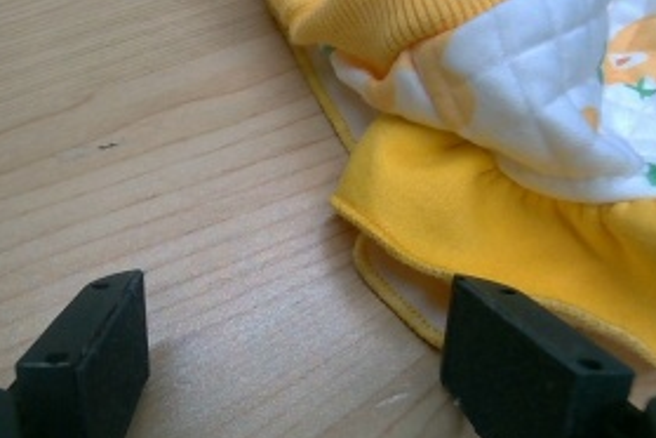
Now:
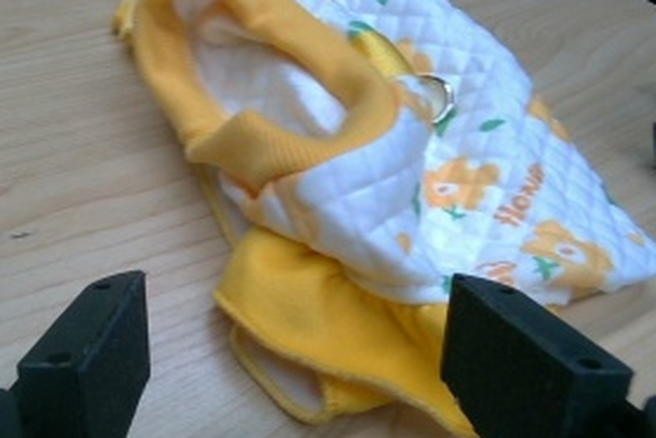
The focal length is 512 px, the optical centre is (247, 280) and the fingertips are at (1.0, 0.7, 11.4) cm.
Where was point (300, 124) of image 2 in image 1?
out of view
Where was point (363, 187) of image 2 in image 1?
[539, 42]
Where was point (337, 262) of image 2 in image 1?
[491, 154]
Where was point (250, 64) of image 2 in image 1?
out of view
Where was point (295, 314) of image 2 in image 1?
[437, 221]
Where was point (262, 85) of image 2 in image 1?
out of view
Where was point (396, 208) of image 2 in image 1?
[581, 73]
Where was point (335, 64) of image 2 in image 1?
out of view
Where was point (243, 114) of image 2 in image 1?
out of view
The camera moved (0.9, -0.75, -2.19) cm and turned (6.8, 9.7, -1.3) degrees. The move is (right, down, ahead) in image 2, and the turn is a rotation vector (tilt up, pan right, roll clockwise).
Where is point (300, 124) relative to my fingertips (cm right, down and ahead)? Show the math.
Same point in image 1: out of view, so can't triangulate
Depth ≈ 16.7 cm
Right of the camera = (x - centre x) * depth / focal length = (300 - 247) * 16.7 / 512 = 1.7 cm
Down from the camera = (y - centre y) * depth / focal length = (124 - 280) * 16.7 / 512 = -5.1 cm
Offset = (right, down, depth) - fingertips = (1.7, -5.1, 16.7) - (1.0, 0.7, 11.4) = (0.7, -5.8, 5.3) cm
Between the fingers? no
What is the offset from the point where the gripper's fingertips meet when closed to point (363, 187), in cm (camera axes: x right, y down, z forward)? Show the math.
Same point in image 1: (539, 42)
Lens distortion: small
With the camera's turn undone = (539, 42) rotated by (-6.8, -9.7, 1.3) degrees = (428, 132)
Disparity in x = 428 - 363 = 65 px
Pixels from centre = 428 - 247 = 181 px
Depth = (focal length * move right - pixels from centre * move ahead) / disparity = (512 * 0.9 - 181 * (-2.19)) / 65 = (460.8 - (-396.39)) / 65 = 857.19 / 65 = 13.2 cm
Right of the camera = (x - centre x) * depth / focal length = (363 - 247) * 13.2 / 512 = 3.0 cm
Down from the camera = (y - centre y) * depth / focal length = (187 - 280) * 13.2 / 512 = -2.4 cm
Offset = (right, down, depth) - fingertips = (3.0, -2.4, 13.2) - (1.0, 0.7, 11.4) = (2.0, -3.1, 1.8) cm
Between the fingers? no
